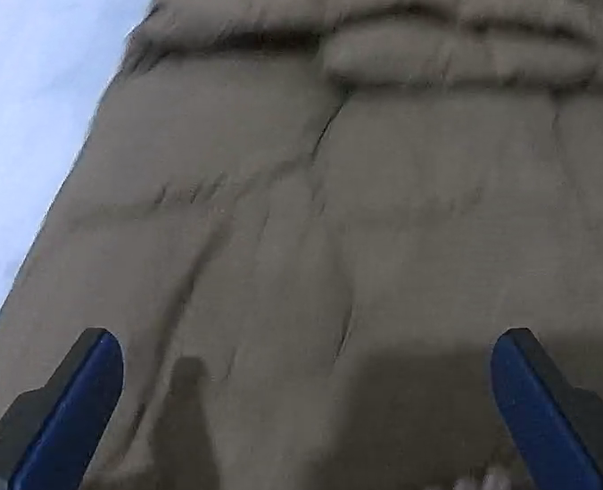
What is the depth value of the spot at pixel (x=351, y=427)?

14.2 centimetres

Which of the two, the spot at pixel (x=356, y=31) or the spot at pixel (x=72, y=318), is further from the camera?

The spot at pixel (x=356, y=31)

Is the spot at pixel (x=18, y=91) nearer the camera than the spot at pixel (x=223, y=475), or is it the reverse?

The spot at pixel (x=223, y=475)

Depth estimate for the spot at pixel (x=526, y=109), please.

20.9 centimetres

Taking depth into account, what's the distance between the spot at pixel (x=72, y=318) and the spot at pixel (x=526, y=109)?

18.8 centimetres

Depth of the spot at pixel (x=313, y=449) from the viewer?

13.9 centimetres

